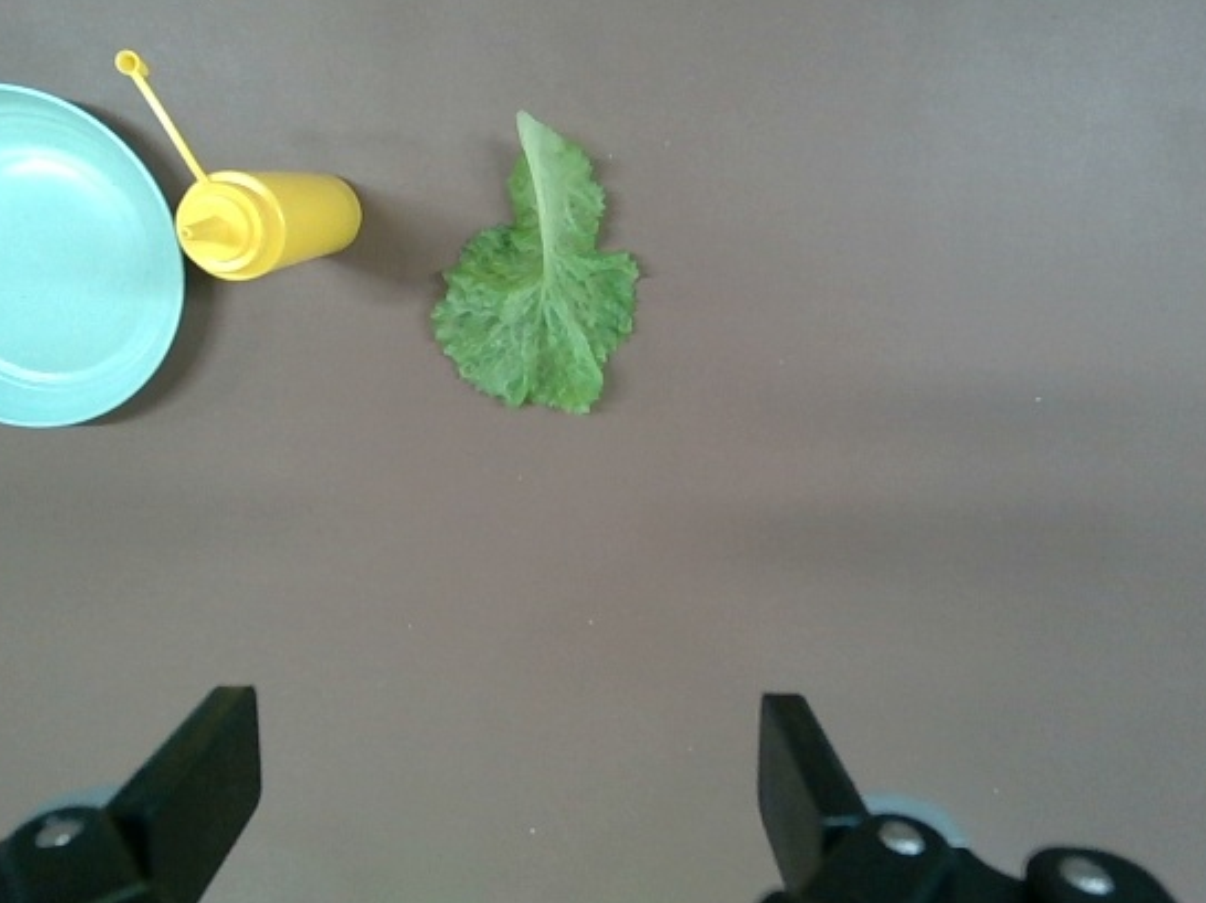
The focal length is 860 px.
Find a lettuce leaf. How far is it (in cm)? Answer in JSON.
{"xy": [540, 299], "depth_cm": 49.9}
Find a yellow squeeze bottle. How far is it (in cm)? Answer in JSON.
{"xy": [270, 221], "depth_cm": 37.2}
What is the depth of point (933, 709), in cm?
57.9
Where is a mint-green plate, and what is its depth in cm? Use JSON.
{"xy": [18, 252], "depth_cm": 51.0}
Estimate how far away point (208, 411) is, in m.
0.539
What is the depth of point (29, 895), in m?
0.095
